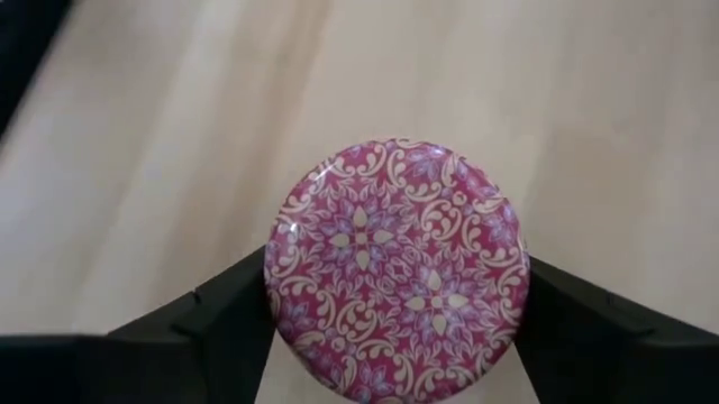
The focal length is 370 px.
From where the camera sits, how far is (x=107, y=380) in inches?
1.59

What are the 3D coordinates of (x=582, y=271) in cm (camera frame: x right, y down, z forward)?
(8.3, 2.5, 13.4)

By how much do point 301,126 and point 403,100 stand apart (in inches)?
1.58

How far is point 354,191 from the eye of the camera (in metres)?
0.08

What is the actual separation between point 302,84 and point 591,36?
0.392ft

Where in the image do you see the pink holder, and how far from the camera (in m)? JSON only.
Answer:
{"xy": [396, 267], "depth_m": 0.077}

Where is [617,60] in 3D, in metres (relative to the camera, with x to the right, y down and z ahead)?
(0.106, -0.058, 0.147)

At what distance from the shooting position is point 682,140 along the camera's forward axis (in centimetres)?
14.4

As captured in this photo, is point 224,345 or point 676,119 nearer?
point 224,345

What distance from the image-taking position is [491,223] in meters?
0.08

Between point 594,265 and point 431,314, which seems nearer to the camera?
point 431,314

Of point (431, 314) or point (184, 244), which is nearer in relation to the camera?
point (431, 314)

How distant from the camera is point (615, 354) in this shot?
62mm

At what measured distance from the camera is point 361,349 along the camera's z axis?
0.247ft

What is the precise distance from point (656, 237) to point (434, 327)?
0.12 meters

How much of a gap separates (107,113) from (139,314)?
7.3cm

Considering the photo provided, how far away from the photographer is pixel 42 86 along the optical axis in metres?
0.13

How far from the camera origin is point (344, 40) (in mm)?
141
